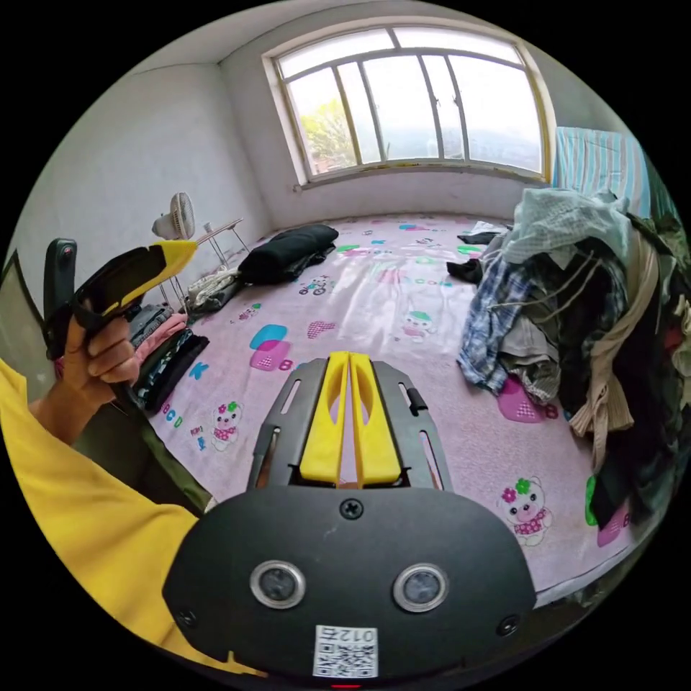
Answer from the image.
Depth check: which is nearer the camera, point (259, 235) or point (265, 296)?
point (265, 296)
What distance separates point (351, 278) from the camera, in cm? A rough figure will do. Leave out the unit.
86
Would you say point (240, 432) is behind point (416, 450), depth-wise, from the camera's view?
yes
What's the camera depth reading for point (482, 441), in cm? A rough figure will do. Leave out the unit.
32
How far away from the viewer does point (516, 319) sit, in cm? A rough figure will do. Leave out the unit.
42
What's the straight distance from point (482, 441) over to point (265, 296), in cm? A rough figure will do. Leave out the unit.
98
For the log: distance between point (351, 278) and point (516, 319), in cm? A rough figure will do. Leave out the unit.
66
